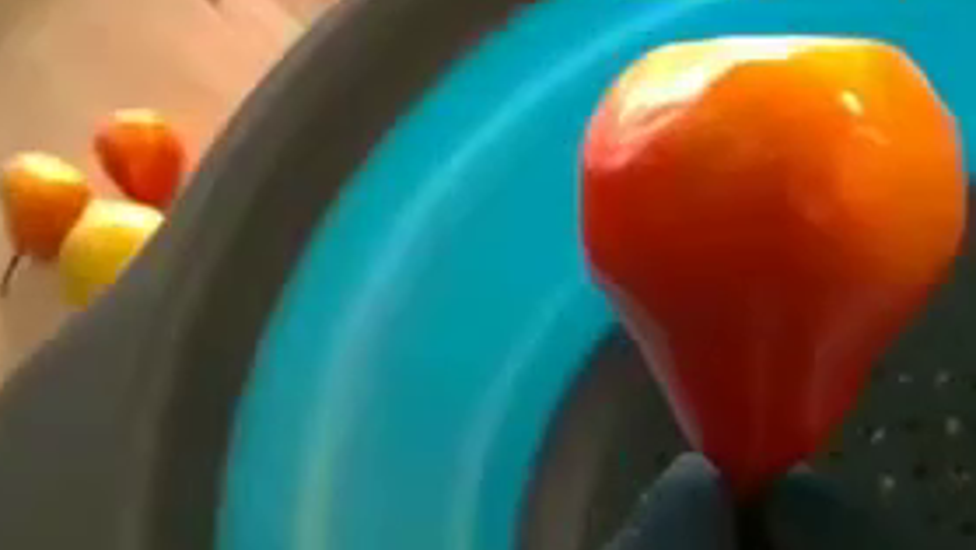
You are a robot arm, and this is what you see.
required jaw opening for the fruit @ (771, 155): 3.1 centimeters.
